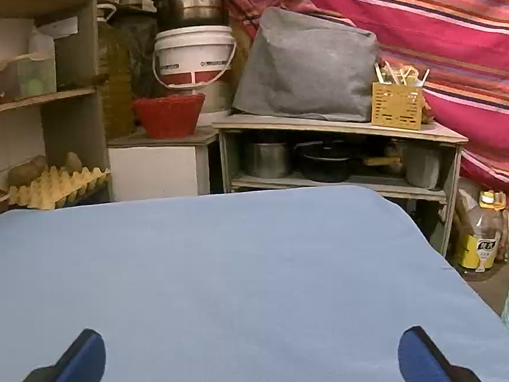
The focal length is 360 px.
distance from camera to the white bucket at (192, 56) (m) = 1.139
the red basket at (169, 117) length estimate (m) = 0.185
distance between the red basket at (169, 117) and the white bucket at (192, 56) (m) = 0.291
